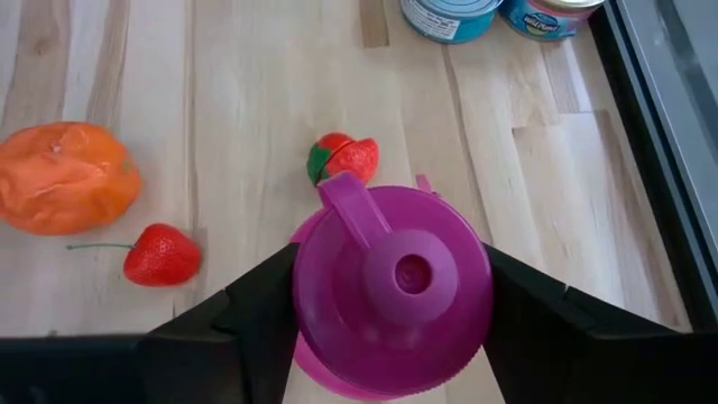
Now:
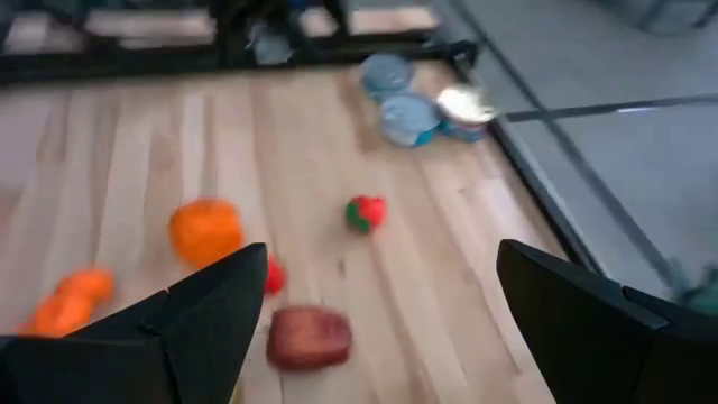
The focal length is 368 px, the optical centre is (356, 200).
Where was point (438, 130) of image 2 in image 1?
[498, 16]
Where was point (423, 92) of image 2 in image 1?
out of view
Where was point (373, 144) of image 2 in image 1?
[383, 31]
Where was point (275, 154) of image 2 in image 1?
[219, 38]
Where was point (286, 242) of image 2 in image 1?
[213, 196]
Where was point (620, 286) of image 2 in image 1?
on the gripper
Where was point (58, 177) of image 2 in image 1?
out of view
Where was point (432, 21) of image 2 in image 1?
out of view
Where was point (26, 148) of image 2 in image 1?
out of view
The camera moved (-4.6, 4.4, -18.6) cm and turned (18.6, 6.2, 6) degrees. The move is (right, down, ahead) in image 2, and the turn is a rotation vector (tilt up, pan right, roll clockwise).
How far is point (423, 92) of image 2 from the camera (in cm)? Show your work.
In image 1: out of view, so can't triangulate
Depth by eye ≈ 61.6 cm
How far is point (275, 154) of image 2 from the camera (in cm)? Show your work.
In image 1: (219, 38)
Lens distortion: small
With the camera's turn undone = (219, 38) rotated by (-18.6, -6.2, -6) degrees = (174, 179)
Parallax in x = 174 − 275 = -101 px
Pixels from centre = 174 − 356 = -182 px
Depth = (focal length × move right − pixels from centre × move ahead) ÷ parallax = (368 × (-4.6) − (-182) × (-18.6)) ÷ (-101) = (-1692.8 − 3385.2) ÷ (-101) = -5078 ÷ (-101) = 50.3 cm
